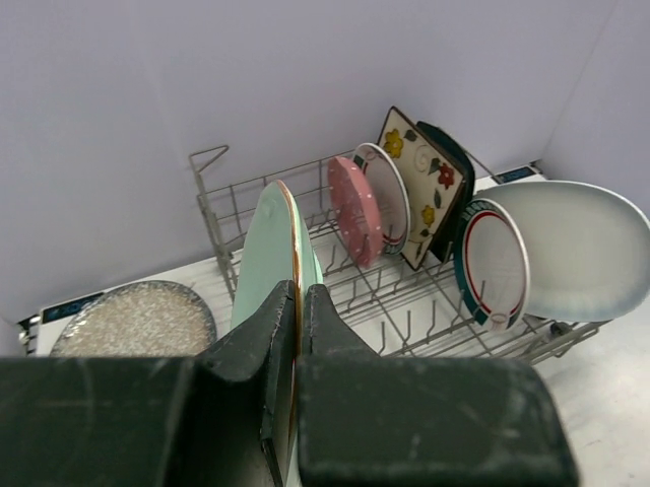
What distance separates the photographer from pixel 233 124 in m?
0.62

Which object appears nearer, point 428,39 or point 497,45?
point 428,39

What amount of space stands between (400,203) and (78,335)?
0.58 meters

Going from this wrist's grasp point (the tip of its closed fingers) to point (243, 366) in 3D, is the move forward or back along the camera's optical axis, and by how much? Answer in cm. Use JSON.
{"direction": "back", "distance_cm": 7.7}

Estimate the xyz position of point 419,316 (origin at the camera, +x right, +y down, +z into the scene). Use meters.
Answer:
(0.178, 0.119, 0.689)

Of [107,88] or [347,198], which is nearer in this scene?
[107,88]

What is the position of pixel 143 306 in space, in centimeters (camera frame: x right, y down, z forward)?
(-31.3, 10.7, 71.5)

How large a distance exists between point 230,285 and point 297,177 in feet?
0.77

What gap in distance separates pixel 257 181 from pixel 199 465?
689 mm

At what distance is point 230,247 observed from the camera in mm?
776

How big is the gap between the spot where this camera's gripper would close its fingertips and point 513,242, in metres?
0.46

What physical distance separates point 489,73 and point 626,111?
0.28 metres

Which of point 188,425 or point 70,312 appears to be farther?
point 70,312

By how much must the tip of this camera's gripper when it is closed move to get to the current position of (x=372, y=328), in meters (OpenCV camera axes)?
(0.098, 0.120, 0.524)

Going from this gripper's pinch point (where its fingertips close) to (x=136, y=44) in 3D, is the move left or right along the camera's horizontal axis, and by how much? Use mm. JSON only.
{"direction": "left", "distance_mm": 221}

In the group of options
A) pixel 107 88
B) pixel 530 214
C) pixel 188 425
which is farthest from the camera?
pixel 530 214

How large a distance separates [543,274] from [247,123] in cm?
50.2

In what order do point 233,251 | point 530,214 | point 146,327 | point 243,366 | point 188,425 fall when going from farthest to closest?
point 233,251 → point 146,327 → point 530,214 → point 243,366 → point 188,425

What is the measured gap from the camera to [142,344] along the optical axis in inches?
26.20

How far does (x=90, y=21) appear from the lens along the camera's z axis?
1.511 feet

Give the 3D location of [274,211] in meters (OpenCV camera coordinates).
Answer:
(-0.021, -0.018, 0.196)

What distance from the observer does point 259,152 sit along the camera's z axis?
2.209 ft

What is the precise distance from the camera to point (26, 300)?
70.8 centimetres

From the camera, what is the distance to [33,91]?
1.599ft

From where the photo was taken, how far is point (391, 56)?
637 mm

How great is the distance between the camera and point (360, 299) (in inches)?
27.93

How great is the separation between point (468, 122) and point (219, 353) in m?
0.84
